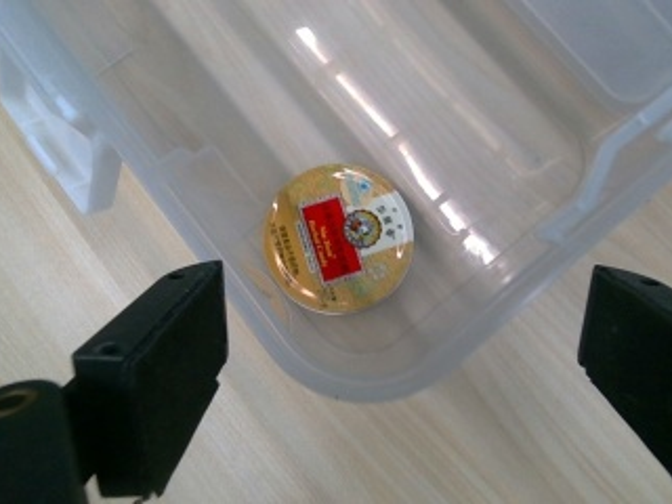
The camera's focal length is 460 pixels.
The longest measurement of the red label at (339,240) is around 1.4 inches.
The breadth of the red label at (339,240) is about 0.6 inches.
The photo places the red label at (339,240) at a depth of 8.2 inches.
